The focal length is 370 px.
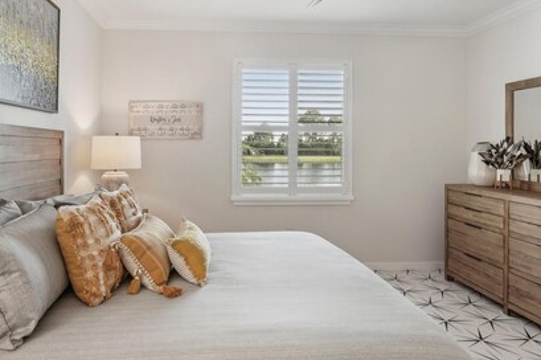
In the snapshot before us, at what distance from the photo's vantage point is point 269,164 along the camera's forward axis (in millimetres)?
3994

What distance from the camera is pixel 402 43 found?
4.07 metres

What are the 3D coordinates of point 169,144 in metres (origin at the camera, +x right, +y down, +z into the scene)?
(-1.05, -0.37, 3.75)

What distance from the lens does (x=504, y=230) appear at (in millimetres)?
3244

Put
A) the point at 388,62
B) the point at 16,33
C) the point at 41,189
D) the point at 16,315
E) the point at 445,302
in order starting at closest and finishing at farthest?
1. the point at 16,315
2. the point at 16,33
3. the point at 41,189
4. the point at 445,302
5. the point at 388,62

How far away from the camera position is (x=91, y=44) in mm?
3223

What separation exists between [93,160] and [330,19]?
105 inches

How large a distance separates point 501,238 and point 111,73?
3.83m

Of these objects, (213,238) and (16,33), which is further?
(213,238)

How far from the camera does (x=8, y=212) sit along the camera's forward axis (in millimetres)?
1631

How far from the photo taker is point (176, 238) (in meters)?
1.84

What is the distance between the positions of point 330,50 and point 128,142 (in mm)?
2312

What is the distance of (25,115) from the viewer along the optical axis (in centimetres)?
207

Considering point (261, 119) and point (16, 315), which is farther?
point (261, 119)

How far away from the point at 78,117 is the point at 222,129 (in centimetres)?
141

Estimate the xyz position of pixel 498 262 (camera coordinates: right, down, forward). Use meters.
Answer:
(1.84, 0.65, 3.32)

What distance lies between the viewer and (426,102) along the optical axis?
4.17 metres

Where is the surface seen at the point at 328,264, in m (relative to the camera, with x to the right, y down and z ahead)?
(0.30, 0.45, 2.10)

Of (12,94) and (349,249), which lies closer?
(12,94)

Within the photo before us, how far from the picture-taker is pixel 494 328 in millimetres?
3019

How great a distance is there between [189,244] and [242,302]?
16.1 inches

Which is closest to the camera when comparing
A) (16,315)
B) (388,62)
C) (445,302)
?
(16,315)

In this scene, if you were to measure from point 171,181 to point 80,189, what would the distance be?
0.97 metres
